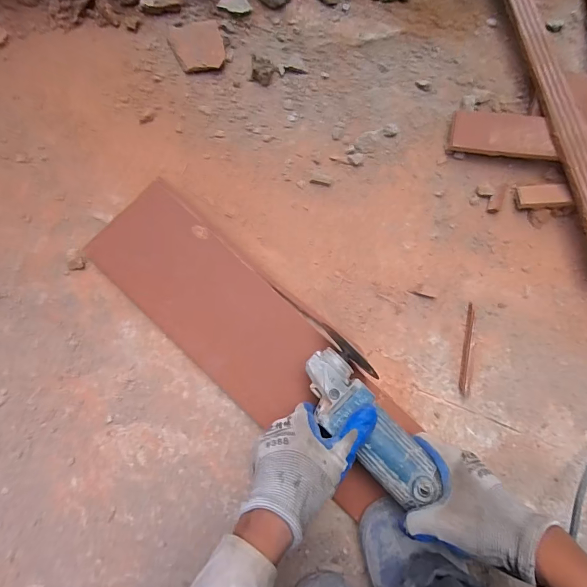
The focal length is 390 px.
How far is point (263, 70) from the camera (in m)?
0.544
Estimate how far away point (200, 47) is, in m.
0.563
